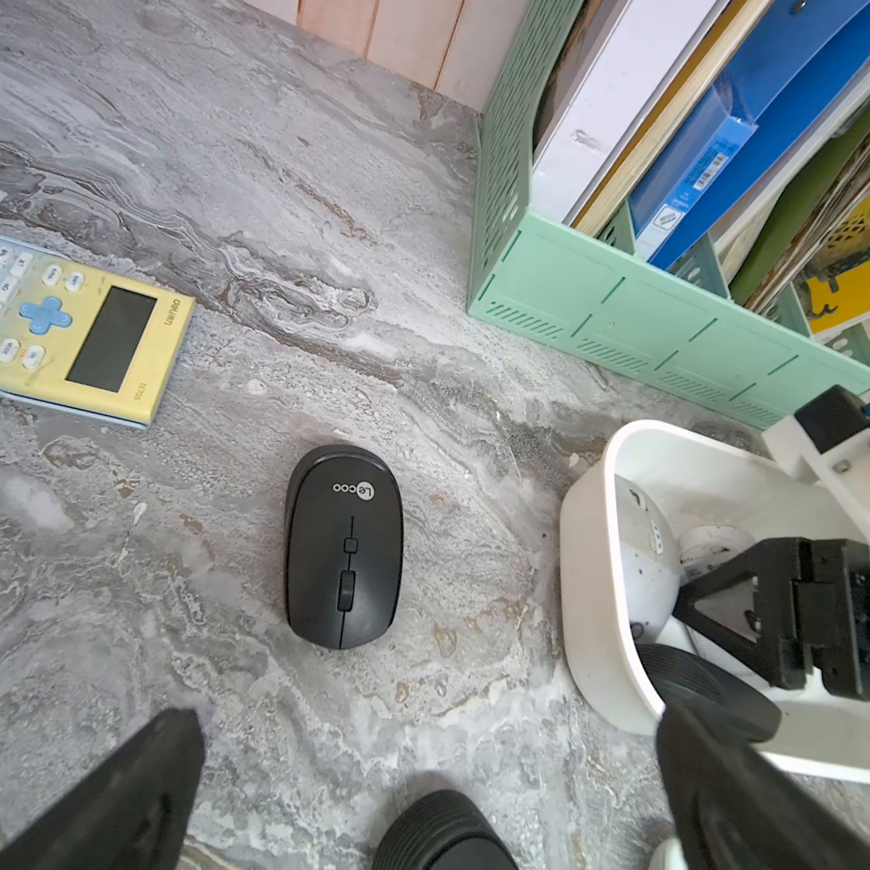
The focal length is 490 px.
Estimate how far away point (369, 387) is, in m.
0.306
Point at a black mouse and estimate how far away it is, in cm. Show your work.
Pixel: (342, 491)
Edge pixels: (286, 545), (402, 548)
Size in pixels = √((402 − 286)² + (548 − 545)²) = 116 px
True size ≈ 5.4 cm
Depth = focal length × true size / size in pixels = 490 × 5.4 / 116 = 22.8 cm
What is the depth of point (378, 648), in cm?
24.0
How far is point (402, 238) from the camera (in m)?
0.376
